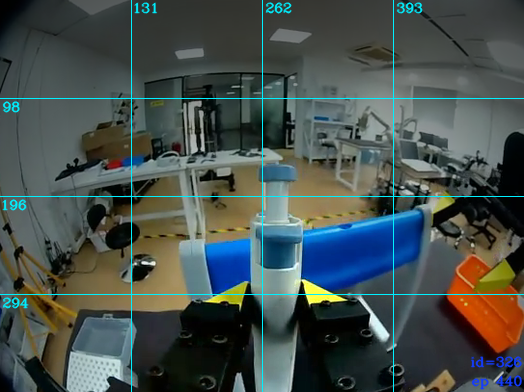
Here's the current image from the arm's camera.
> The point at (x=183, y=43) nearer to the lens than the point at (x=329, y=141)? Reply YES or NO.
YES
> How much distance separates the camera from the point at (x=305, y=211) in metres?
2.41 m
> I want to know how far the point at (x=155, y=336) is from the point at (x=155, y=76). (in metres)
6.19 m
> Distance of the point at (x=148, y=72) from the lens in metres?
4.30 m
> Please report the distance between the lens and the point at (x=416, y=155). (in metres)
1.81 m
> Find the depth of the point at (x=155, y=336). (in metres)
0.30 m
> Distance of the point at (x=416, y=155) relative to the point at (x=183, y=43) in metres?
4.21 m
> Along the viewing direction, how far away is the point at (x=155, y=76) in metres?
4.44 m
